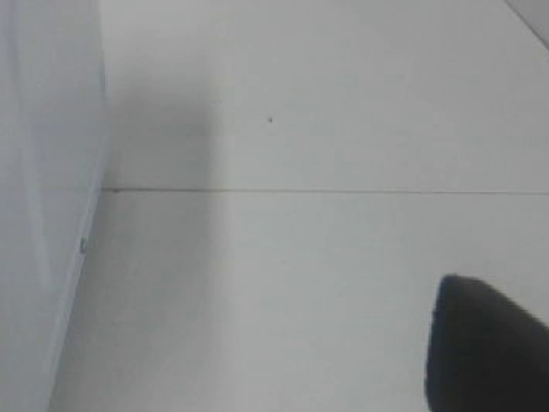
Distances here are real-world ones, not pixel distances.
<question>Estimate the distance that separates the spot at 192,305 and the spot at 34,273.</question>
<answer>Around 13 cm, point to point.</answer>
<question>Estimate the distance that separates the spot at 246,178 and the spot at 248,228.</question>
<answer>Around 6 cm, point to point.</answer>
<question>Estimate the distance that separates the spot at 252,284 and the spot at 223,157.</question>
<answer>Around 14 cm, point to point.</answer>
<question>What is the distance between the camera and the spot at 246,178?</question>
<answer>The camera is 55 cm from the spot at 246,178.</answer>
<question>Guess how far the spot at 223,157 is from the lens.</question>
<answer>I'd estimate 57 cm.</answer>
<question>please estimate depth for the spot at 252,284</question>
<answer>Roughly 46 cm from the viewpoint.</answer>
